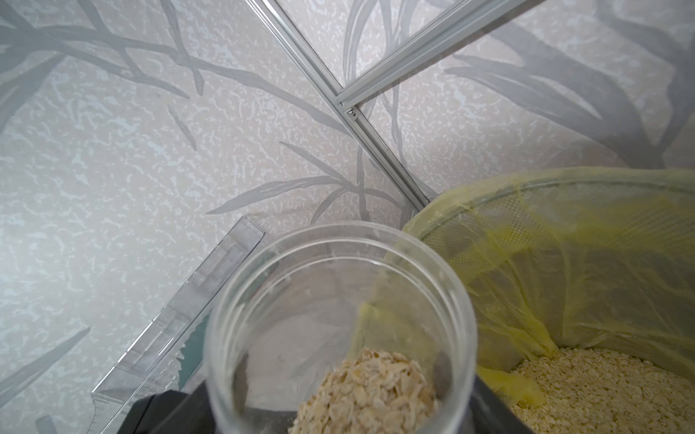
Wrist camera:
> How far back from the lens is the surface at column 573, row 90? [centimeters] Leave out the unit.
28.2
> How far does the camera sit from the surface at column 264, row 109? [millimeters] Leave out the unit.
474
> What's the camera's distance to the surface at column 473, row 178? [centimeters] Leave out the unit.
48.8
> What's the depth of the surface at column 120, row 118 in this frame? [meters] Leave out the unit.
0.378
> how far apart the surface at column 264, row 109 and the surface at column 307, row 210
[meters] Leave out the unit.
0.205
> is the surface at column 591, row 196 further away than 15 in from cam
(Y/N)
N
